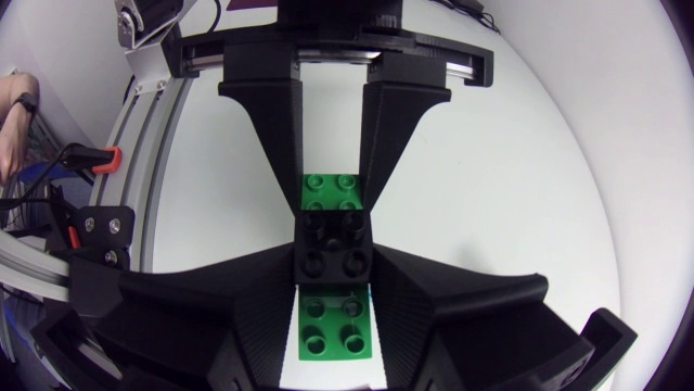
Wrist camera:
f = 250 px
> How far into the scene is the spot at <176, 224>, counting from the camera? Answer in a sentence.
The spot at <176, 224> has a depth from the camera of 20.5 cm.
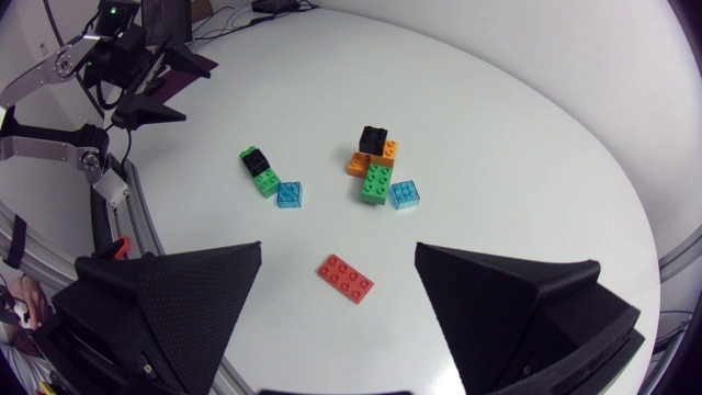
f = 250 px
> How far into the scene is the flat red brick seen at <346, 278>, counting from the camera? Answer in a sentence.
The flat red brick seen at <346, 278> has a depth from the camera of 28.0 cm.
